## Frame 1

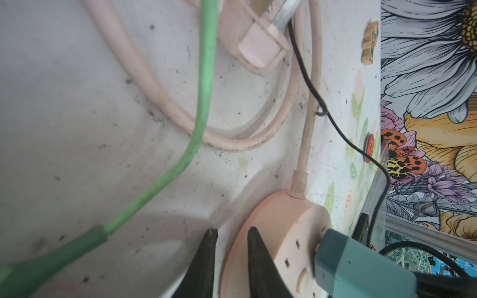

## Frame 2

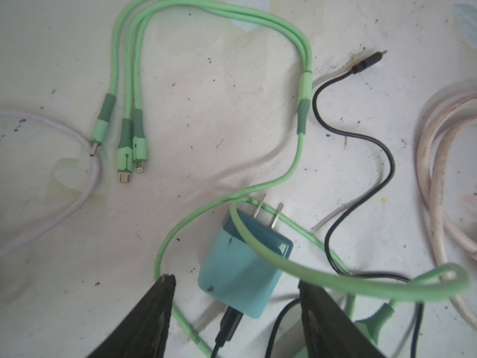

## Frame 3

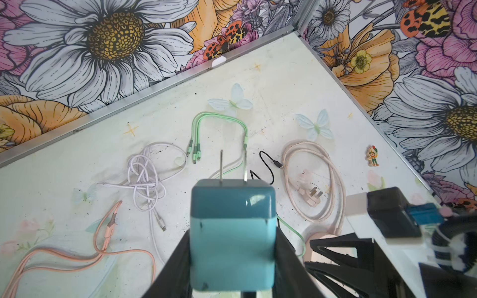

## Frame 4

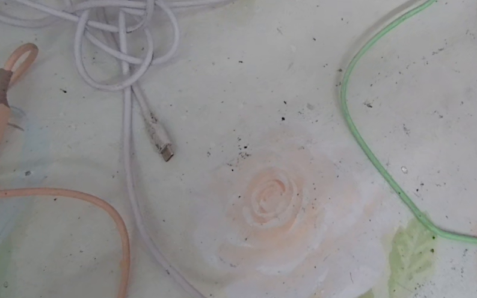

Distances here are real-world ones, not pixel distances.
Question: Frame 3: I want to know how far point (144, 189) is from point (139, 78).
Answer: approximately 9.8 in

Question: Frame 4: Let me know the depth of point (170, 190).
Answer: approximately 10.6 in

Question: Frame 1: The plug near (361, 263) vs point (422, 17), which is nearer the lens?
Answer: the plug near (361, 263)

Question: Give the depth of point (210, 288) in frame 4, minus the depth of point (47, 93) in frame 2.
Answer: 4.8 in

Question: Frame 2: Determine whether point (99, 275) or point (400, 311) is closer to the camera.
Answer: point (99, 275)

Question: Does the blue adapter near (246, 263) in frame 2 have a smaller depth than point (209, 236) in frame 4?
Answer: yes

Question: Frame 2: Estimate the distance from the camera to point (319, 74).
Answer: approximately 6.0 in

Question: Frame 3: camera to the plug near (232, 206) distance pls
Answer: approximately 3.0 in

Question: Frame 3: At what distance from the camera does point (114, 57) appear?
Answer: approximately 13.1 in

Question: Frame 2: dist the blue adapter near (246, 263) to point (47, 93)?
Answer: approximately 6.3 in

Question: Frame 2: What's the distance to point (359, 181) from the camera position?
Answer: approximately 6.0 in

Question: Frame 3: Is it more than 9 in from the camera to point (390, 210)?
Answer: no

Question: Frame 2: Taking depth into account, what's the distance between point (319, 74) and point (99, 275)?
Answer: approximately 7.9 in

